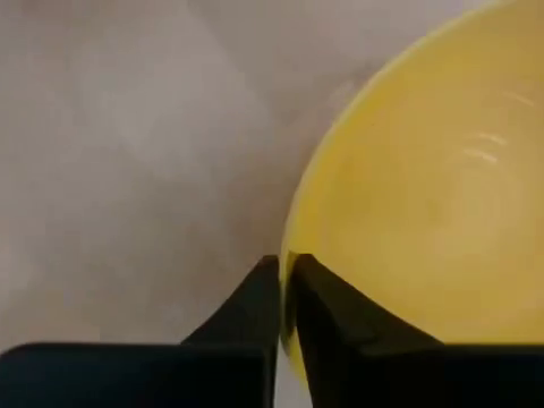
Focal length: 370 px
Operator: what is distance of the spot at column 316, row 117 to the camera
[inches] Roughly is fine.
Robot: 5 inches.
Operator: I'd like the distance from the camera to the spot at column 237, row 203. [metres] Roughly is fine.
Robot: 0.12 metres.
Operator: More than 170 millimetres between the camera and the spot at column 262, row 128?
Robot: No.
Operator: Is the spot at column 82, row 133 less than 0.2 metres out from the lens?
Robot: Yes.
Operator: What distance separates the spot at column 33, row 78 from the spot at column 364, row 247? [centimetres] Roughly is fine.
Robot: 12 centimetres.
